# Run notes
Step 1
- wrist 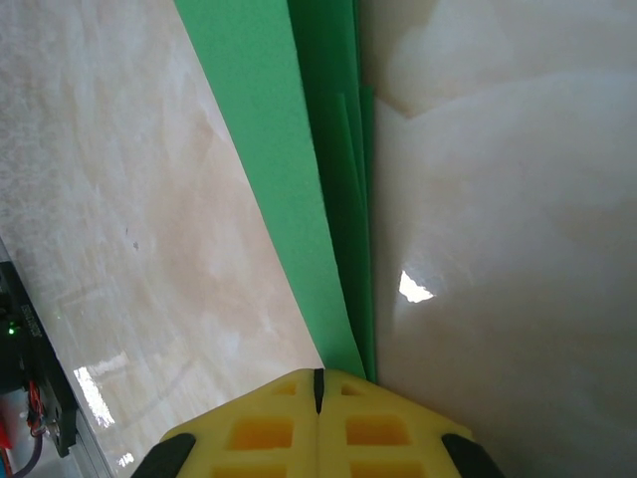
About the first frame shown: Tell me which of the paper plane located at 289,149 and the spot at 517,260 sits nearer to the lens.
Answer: the spot at 517,260
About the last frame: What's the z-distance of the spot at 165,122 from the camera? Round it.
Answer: 13 centimeters
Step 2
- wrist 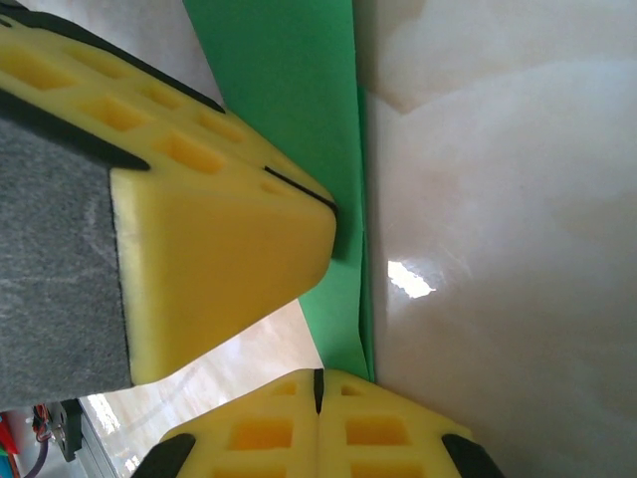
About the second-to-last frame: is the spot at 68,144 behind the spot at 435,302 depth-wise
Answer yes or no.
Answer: yes
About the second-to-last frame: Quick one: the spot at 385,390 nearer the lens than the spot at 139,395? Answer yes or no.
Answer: yes
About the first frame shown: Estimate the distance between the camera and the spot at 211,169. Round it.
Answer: 12 centimeters
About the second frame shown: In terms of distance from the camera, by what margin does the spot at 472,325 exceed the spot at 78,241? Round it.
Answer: 2 centimeters
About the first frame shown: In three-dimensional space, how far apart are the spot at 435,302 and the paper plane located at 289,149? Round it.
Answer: 4 centimeters
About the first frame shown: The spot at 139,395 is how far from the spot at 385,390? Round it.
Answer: 16 centimeters
